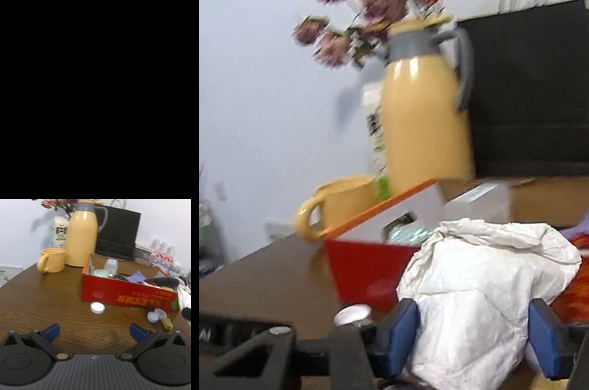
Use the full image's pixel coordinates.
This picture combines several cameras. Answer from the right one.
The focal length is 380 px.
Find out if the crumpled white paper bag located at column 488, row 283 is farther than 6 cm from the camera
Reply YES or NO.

YES

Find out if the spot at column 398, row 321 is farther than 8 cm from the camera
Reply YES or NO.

YES

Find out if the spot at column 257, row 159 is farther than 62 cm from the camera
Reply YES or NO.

YES

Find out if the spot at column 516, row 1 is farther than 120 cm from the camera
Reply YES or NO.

NO

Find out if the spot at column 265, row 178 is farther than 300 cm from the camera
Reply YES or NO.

NO

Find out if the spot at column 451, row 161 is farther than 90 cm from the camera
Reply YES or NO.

NO

